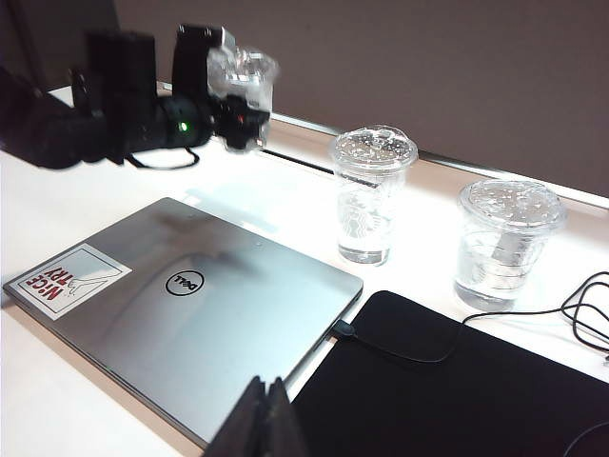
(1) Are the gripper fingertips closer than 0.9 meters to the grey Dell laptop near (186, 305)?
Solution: yes
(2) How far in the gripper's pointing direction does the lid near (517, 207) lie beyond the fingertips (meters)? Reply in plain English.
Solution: About 0.306 meters.
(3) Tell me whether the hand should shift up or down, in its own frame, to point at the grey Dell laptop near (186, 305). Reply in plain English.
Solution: Shift down.
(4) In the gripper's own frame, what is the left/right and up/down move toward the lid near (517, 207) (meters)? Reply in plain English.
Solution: You'd move 0.201 meters right and 0.119 meters down.
